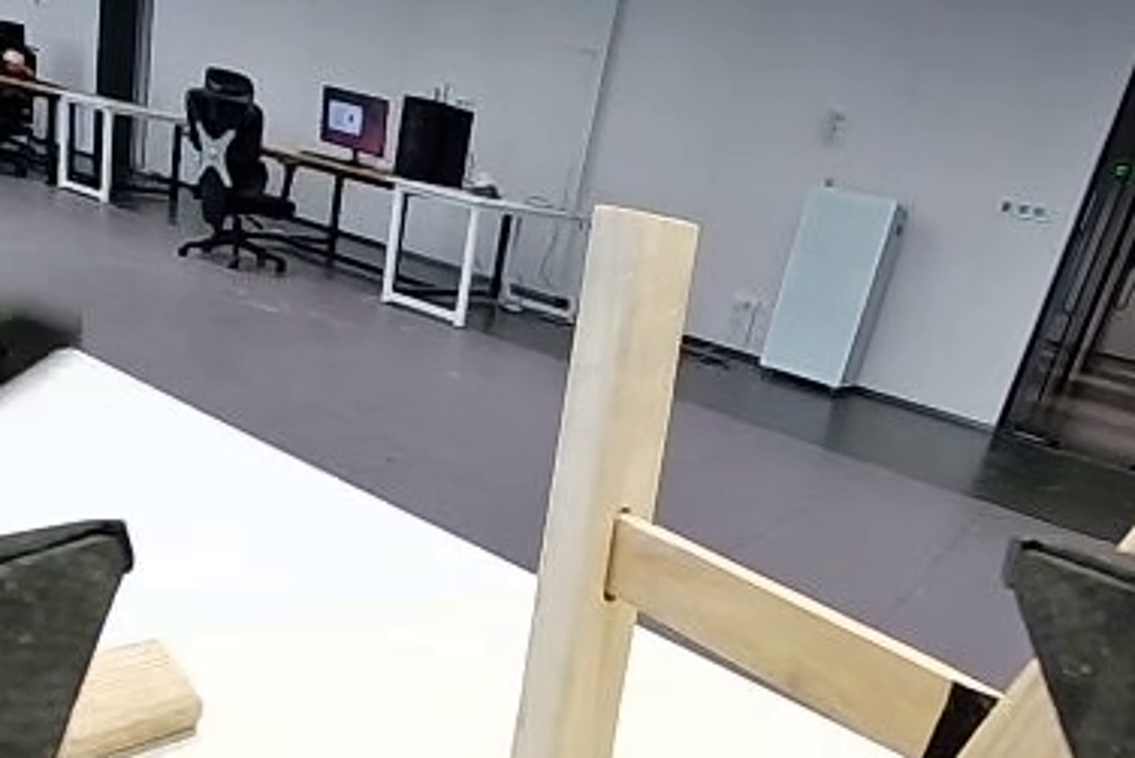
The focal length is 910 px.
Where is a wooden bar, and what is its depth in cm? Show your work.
Position in the image: (837, 668)
Edges: (768, 685), (811, 598)
Size in pixels = √((811 − 768)² + (685 − 598)²) = 97 px
Physical size ≈ 2.8 cm
Depth = focal length × physical size ÷ size in pixels = 910 × 2.8 ÷ 97 = 26.3 cm
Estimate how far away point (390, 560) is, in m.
0.550
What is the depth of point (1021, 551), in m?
0.093
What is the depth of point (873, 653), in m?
0.238
